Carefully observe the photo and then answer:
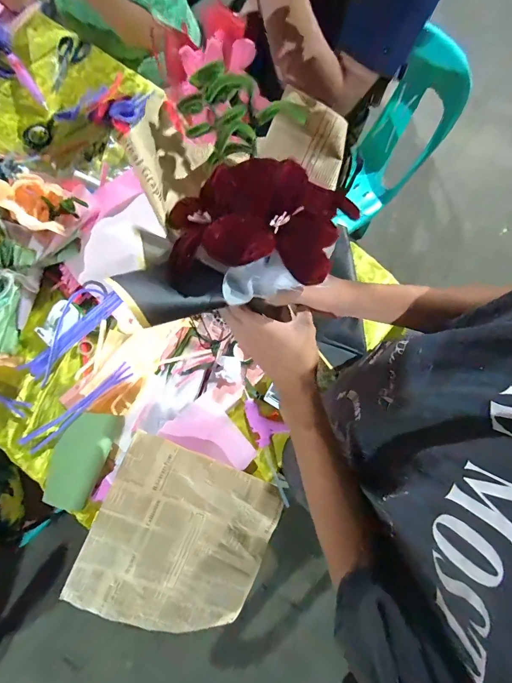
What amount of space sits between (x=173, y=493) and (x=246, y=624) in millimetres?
1039

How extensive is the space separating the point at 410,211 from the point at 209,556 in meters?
1.830

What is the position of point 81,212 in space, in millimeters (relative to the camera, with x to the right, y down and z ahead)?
(-404, -297, 779)

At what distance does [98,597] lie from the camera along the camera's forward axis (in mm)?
637

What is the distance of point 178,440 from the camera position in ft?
2.244

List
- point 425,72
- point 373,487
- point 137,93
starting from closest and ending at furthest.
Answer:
point 373,487 < point 137,93 < point 425,72

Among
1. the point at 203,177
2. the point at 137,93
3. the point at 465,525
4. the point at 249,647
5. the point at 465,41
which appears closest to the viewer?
the point at 465,525

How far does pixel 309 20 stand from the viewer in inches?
16.72

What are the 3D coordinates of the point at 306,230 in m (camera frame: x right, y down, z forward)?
(0.049, -0.109, 0.342)

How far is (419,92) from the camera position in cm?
113.4

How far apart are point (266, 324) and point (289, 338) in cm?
3.4

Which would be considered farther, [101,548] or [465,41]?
[465,41]

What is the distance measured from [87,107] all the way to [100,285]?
0.530m

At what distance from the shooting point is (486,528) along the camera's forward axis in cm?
20.6

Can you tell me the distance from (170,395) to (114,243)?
387 mm

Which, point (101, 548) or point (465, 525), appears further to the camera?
point (101, 548)

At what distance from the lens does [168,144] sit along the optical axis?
0.373 m

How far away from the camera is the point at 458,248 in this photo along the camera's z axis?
71.34 inches

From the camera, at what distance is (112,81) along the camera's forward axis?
941 millimetres

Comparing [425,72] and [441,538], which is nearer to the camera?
[441,538]

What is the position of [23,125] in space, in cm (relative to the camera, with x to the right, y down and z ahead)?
(-62.0, -57.2, 89.1)

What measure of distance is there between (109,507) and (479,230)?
2090 mm

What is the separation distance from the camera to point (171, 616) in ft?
2.185
